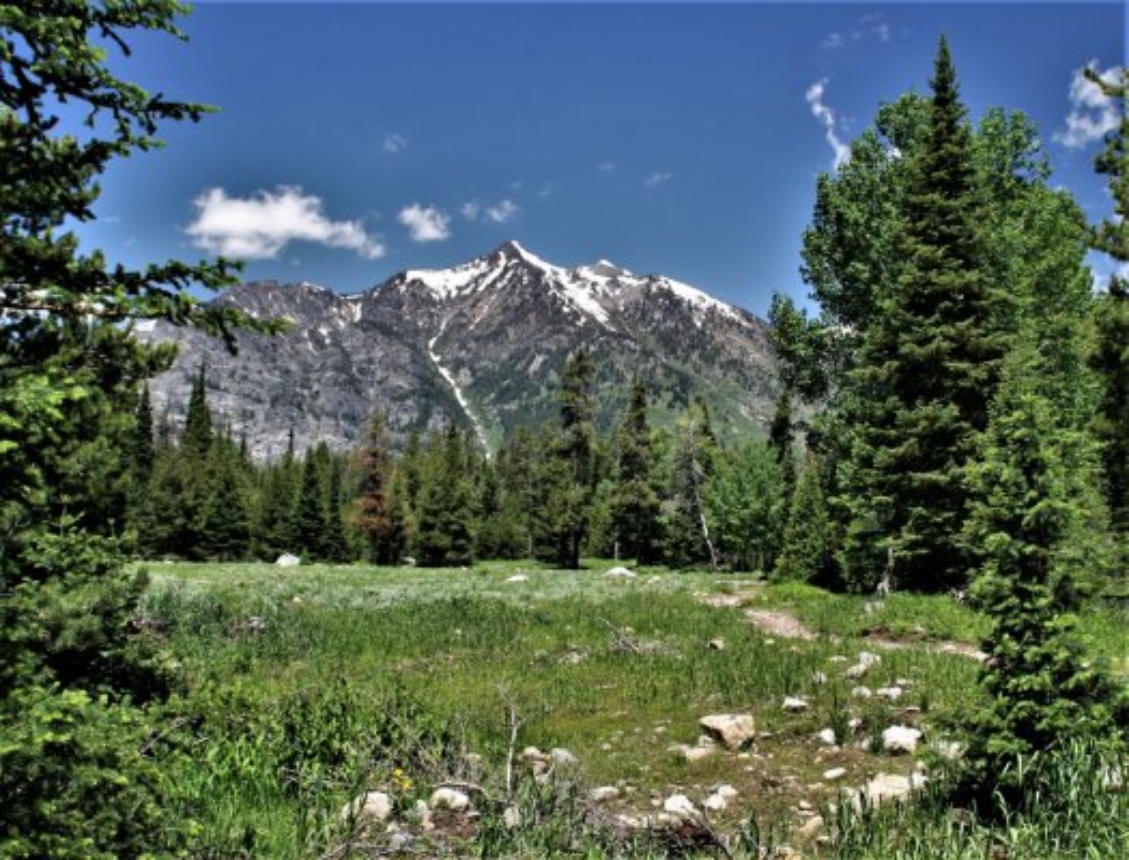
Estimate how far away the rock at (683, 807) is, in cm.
744.1
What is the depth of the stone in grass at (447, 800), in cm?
730.1
